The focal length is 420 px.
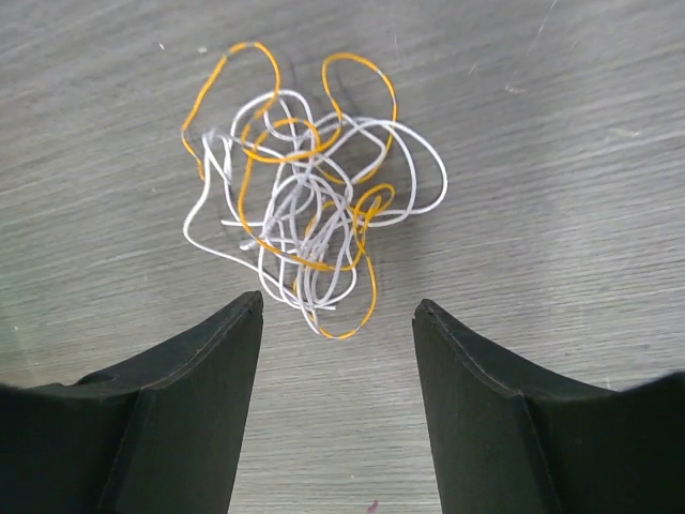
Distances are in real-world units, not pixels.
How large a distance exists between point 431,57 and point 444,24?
0.045 feet

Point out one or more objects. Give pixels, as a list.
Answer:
- cables (305, 203)

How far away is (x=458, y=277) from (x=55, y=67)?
9.14 inches

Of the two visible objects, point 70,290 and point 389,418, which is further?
point 70,290

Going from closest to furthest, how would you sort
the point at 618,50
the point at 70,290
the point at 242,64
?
the point at 618,50 < the point at 242,64 < the point at 70,290

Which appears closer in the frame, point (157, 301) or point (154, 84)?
point (154, 84)

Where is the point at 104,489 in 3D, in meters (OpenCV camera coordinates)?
(-0.034, 0.033, 0.059)

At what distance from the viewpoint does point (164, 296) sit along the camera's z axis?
234mm

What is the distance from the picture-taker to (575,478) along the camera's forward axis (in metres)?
0.053

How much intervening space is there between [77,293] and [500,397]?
256 millimetres

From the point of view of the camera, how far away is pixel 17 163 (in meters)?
0.234

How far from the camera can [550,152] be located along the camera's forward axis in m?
0.178

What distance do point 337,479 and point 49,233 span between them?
21.9 centimetres

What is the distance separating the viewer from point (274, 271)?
0.217 meters

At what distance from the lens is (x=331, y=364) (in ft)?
0.730

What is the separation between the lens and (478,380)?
0.078m

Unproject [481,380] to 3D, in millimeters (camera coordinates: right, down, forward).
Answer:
(26, 23, 78)

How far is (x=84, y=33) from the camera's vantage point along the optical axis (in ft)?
0.684
